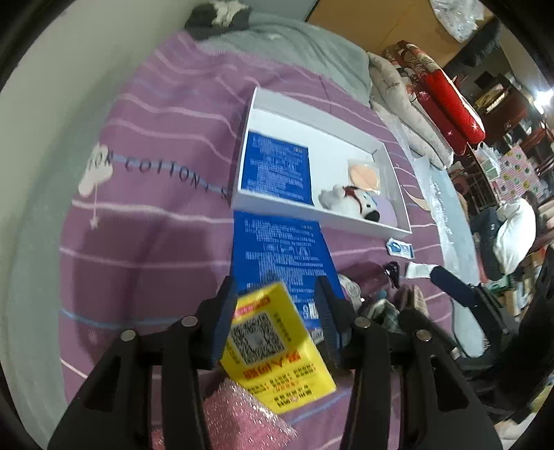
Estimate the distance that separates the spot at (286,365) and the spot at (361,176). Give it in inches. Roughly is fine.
12 inches
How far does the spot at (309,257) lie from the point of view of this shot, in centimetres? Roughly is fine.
20 centimetres
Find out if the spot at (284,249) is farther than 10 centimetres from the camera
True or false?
true
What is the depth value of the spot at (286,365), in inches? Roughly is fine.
5 inches
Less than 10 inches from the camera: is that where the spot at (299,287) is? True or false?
true
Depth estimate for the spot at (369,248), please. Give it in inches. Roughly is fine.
10 inches
